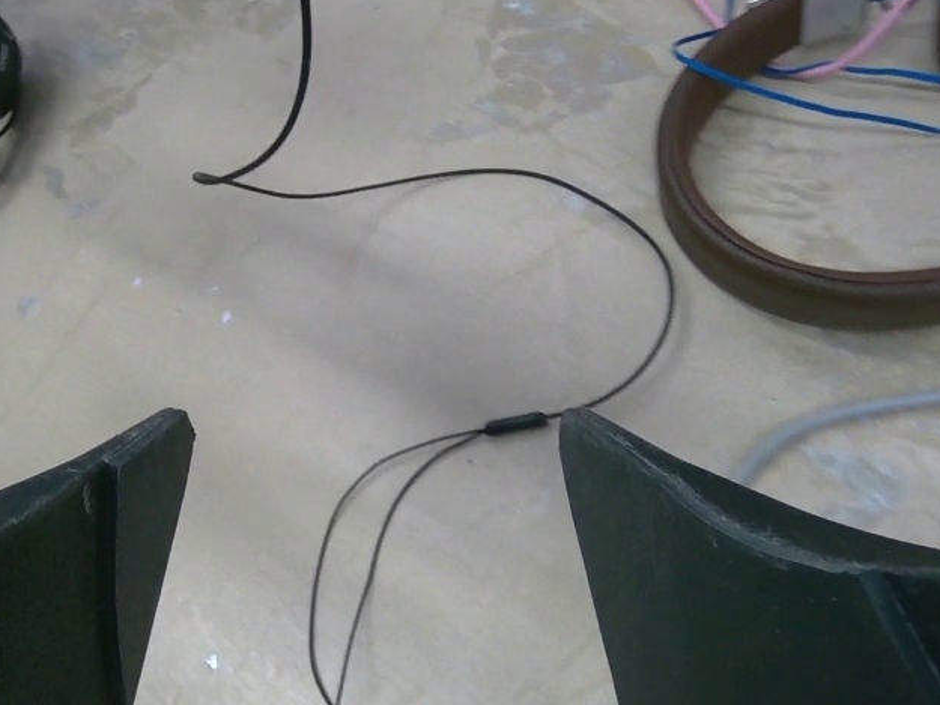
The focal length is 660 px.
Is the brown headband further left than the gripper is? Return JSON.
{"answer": false}
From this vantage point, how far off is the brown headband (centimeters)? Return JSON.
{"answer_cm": 22.5}
